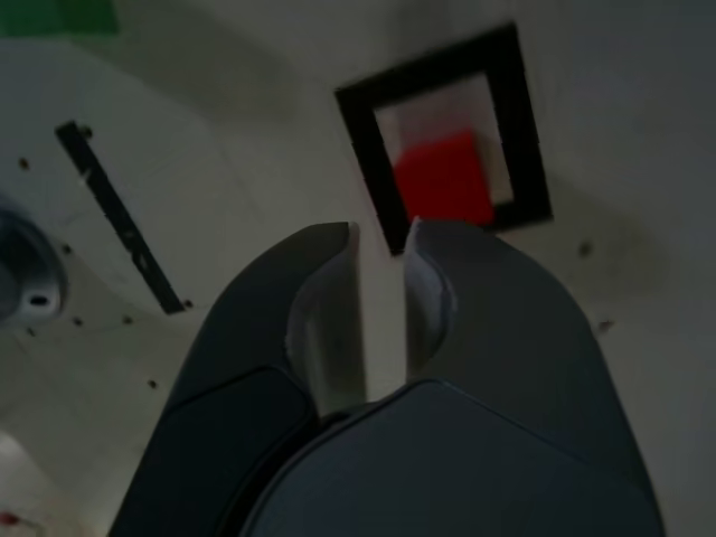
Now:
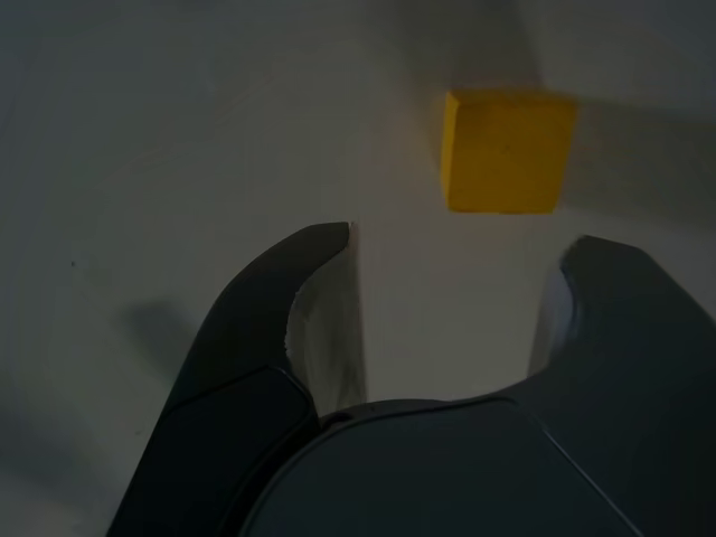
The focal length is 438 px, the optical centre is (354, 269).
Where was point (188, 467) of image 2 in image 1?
on the gripper
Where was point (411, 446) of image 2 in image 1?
on the gripper
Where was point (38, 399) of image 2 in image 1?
out of view
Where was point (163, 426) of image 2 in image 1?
on the gripper
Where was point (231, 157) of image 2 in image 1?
out of view
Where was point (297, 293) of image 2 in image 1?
on the gripper
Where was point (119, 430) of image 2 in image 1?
out of view
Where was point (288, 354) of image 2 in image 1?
on the gripper
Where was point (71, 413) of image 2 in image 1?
out of view
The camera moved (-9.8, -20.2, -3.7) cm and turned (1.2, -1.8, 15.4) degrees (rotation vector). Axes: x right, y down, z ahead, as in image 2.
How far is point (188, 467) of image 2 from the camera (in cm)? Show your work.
Match in image 1: it moves with the camera, so can't triangulate
Depth ~ 6.0 cm
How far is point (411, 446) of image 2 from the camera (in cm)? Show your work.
Match in image 1: it moves with the camera, so can't triangulate
Depth ~ 5.7 cm
